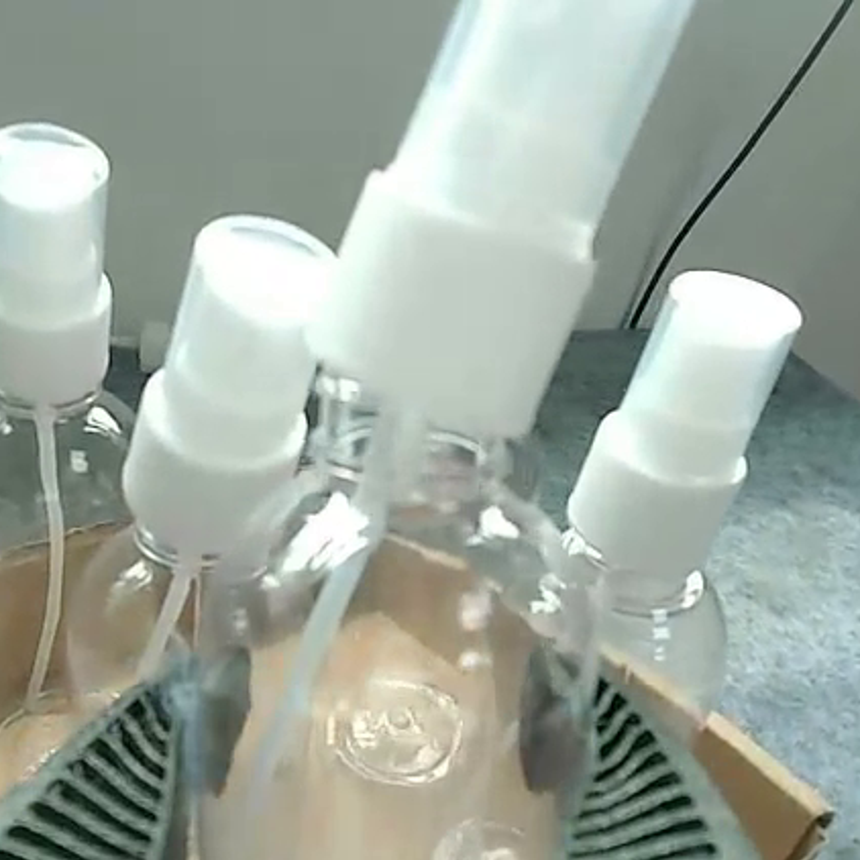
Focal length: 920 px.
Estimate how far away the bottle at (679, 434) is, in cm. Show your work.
True span ≈ 6.2 cm
Opposite edges: (629, 670), (715, 271)
Apparent span = sqrt((715 - 629)^2 + (670 - 271)^2) = 408 px
Distance from the camera = focal length * true span / apparent span = 920 * 6.2 / 408 = 14.0 cm
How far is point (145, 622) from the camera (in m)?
0.134
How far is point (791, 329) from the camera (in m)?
0.122
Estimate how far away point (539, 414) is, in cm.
40.4
